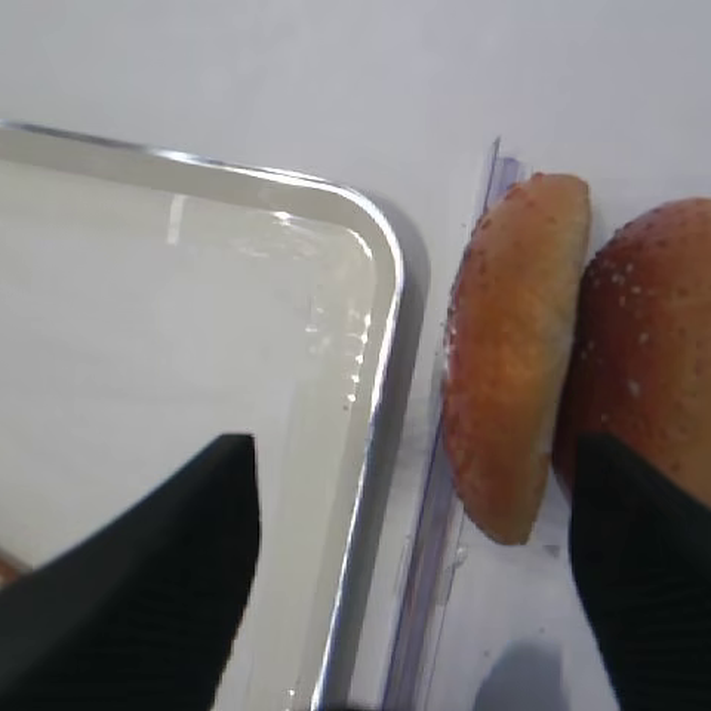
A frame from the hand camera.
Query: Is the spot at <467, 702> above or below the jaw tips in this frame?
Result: The spot at <467, 702> appears below the jaw tips in the frame.
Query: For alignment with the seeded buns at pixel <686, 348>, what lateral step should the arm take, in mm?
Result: It comes to 55 mm to the right.
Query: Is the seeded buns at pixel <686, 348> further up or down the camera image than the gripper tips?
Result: In the camera image, the seeded buns at pixel <686, 348> appears further up.
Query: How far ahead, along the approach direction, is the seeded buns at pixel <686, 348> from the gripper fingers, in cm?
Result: About 3.1 cm.
